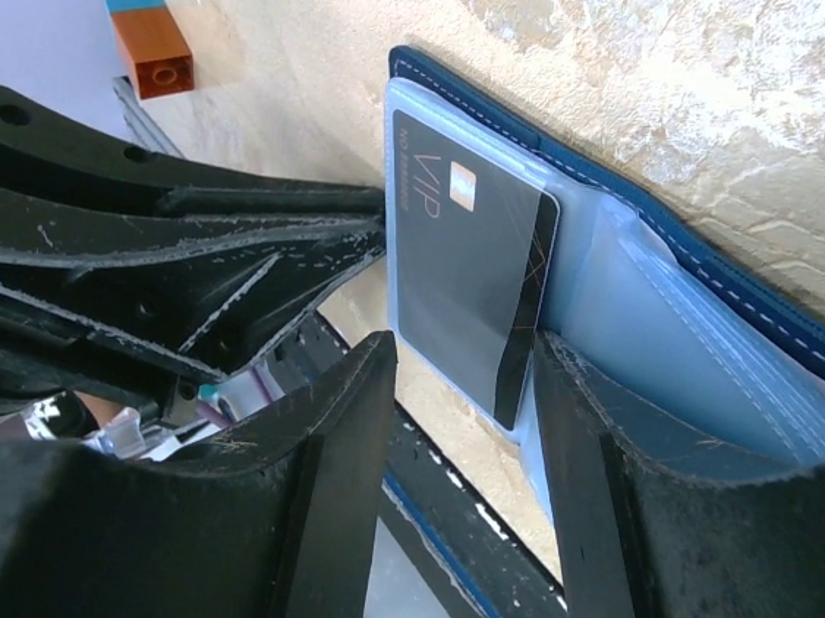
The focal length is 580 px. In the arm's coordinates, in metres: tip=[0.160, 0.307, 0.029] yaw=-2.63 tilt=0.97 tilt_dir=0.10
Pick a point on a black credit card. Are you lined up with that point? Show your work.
Black credit card: pixel (476, 229)
Where the gripper would land if it went straight down: (494, 330)
Error right in the image ≈ -0.005 m
Error up in the image ≈ 0.028 m
Image right, in the arm's axes = (cos(yaw), sin(yaw)) = (cos(-2.63), sin(-2.63)) = (-0.872, -0.490)
Image up, in the arm's axes = (-sin(yaw), cos(yaw)) = (0.490, -0.872)
Move = error right * image right + error up * image up = -0.005 * (-0.872, -0.490) + 0.028 * (0.490, -0.872) = (0.018, -0.022) m
Target = tip + move = (0.160, 0.307) + (0.018, -0.022) = (0.178, 0.285) m
Length of the move = sqrt(0.018^2 + (-0.022)^2) = 0.028 m
Lined up (within 0.02 m)? 0.028 >= 0.02, so no
